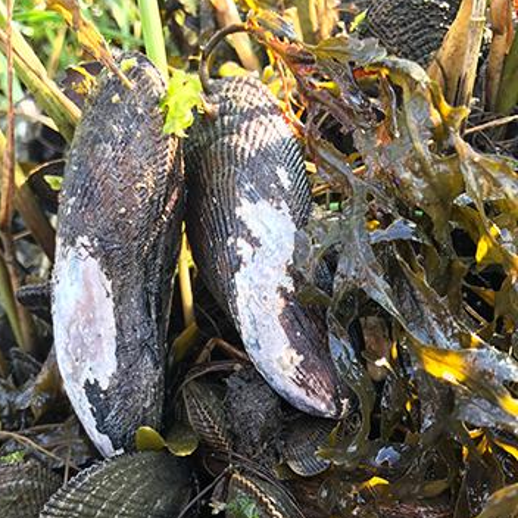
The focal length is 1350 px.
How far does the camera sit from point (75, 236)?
Its depth is about 333 mm.
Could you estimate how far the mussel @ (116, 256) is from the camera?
Somewhere near 331 mm.
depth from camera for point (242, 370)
About 339 mm from the camera.
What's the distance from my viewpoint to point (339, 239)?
The camera is 315 mm from point (339, 239).
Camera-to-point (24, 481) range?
Its depth is about 338 mm.
